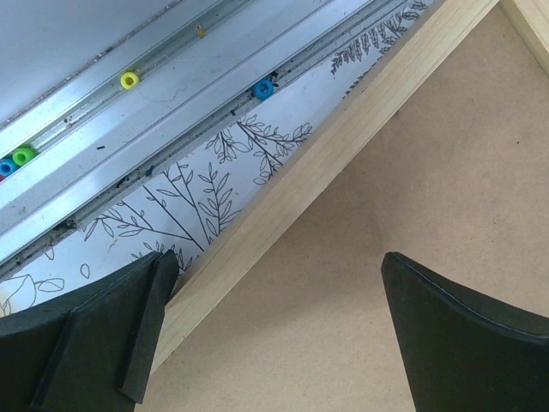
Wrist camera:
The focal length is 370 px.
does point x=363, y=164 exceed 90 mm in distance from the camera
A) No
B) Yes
B

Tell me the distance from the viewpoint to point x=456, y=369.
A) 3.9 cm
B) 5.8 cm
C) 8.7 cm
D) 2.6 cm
C

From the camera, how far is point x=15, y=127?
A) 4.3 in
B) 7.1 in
B

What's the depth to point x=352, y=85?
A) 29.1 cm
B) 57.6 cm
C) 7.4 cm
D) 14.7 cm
D

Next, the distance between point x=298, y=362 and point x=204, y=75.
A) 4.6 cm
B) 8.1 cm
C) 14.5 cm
C

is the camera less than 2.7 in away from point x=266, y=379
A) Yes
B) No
B

